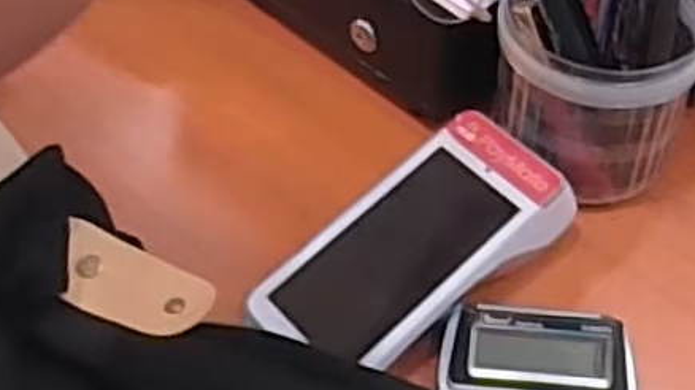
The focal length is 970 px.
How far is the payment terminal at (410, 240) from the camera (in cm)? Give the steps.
Opposite edges: (305, 343), (531, 150)
Real size: about 15.4 cm
Size in pixels = sqrt((531 - 305)^2 + (343 - 150)^2) = 297 px
Depth = focal length * real size / size in pixels = 970 * 15.4 / 297 = 50.3 cm
